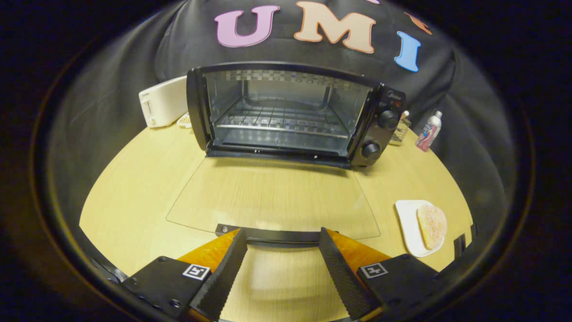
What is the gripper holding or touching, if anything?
It seems to be at the oven door's handle
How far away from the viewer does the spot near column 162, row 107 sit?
~32.9 cm
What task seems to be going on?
Opening or closing an oven door
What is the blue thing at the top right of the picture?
A letter I
